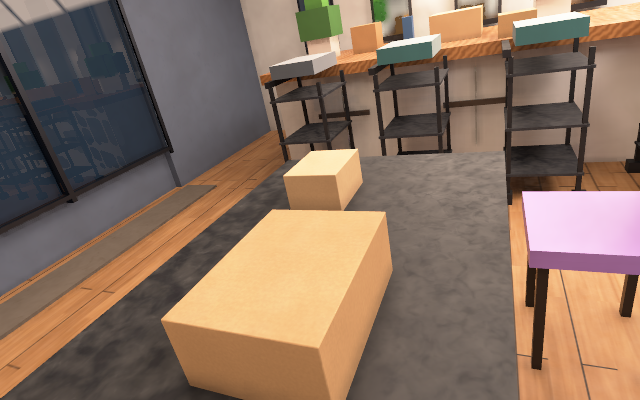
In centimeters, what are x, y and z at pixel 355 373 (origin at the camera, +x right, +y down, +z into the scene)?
(4.7, 22.7, 50.6)

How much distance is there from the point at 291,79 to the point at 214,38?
166.7 cm

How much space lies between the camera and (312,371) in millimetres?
419

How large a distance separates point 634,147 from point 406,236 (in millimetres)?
2631

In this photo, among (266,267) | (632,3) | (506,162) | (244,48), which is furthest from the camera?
(244,48)

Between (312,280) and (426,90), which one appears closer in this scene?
(312,280)

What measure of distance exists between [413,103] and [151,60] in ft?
7.664

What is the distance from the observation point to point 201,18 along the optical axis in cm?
404.5

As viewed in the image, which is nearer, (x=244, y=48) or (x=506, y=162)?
(x=506, y=162)

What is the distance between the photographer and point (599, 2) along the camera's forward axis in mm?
3384

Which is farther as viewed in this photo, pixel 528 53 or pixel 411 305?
pixel 528 53

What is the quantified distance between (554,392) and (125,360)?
129.2 centimetres

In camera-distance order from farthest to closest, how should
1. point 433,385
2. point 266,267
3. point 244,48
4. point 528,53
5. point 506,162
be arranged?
point 244,48
point 528,53
point 506,162
point 266,267
point 433,385

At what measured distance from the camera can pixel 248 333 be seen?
43.6 cm

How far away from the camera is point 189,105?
389.4 cm

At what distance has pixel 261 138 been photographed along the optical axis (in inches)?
197.25

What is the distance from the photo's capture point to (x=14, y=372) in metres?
1.796

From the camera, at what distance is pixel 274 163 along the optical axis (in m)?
3.954

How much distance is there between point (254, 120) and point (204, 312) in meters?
4.664

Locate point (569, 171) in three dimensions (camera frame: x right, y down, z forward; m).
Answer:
(1.416, -0.162, 2.193)

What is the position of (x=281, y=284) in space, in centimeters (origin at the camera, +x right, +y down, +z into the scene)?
(-5.1, 11.1, 50.9)

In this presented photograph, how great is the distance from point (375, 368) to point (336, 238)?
0.619 feet

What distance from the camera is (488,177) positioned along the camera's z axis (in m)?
0.964
